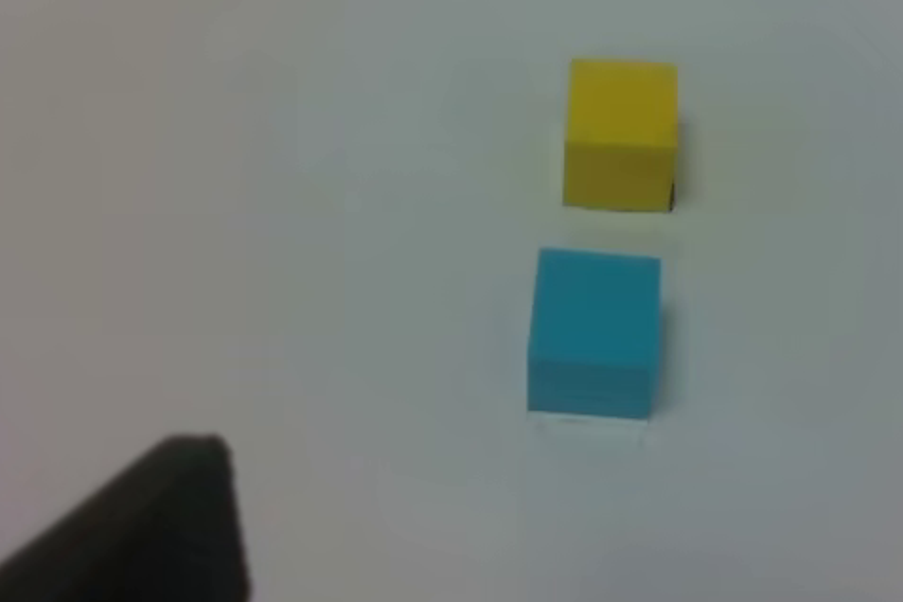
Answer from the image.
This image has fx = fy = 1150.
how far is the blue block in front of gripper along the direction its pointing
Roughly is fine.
approximately 0.22 m

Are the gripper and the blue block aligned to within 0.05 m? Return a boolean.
false

